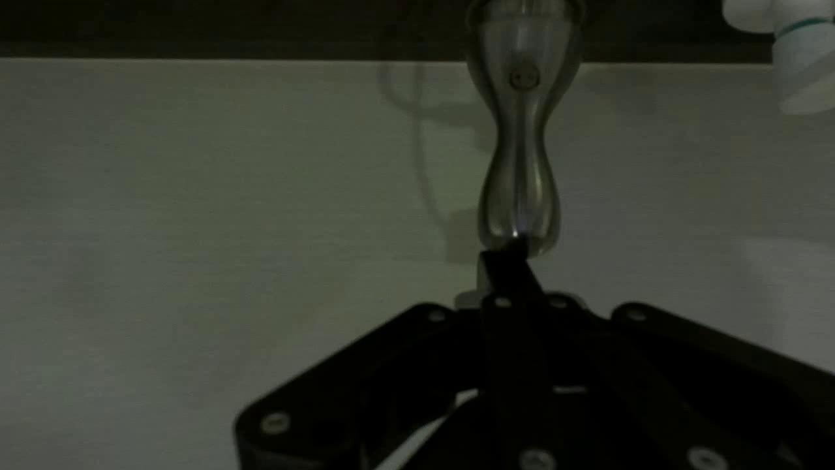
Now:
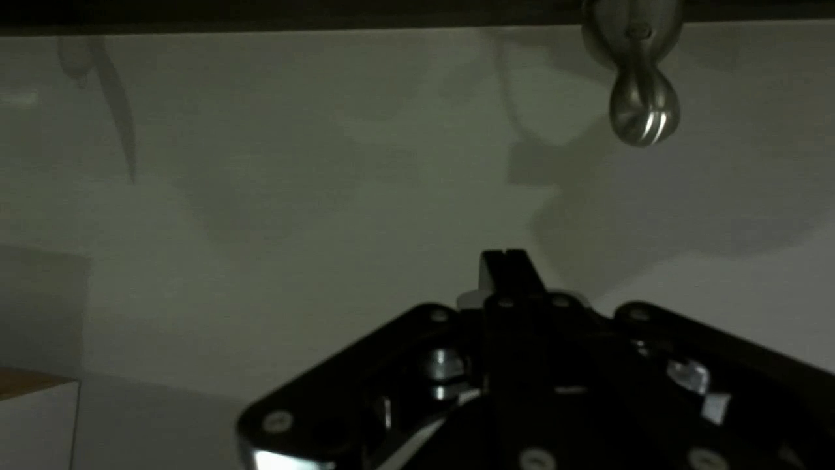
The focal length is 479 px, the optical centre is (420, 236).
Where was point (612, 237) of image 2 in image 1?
hidden
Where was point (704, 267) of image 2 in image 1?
hidden
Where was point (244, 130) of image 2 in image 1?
[85, 174]
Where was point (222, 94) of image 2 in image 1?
[61, 131]
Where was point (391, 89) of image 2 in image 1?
[269, 130]
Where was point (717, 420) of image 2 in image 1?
on the gripper
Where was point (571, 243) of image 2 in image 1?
hidden
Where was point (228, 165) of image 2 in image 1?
[61, 217]
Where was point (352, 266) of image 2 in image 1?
[212, 347]
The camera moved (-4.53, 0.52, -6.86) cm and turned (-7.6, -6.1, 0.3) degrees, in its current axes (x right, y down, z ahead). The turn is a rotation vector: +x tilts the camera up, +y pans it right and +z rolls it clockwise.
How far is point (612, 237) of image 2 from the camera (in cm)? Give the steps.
In image 1: hidden, so can't triangulate
Depth by eye ~ 35.5 cm
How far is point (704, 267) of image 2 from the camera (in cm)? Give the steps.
In image 1: hidden, so can't triangulate
Depth by eye ~ 34.3 cm
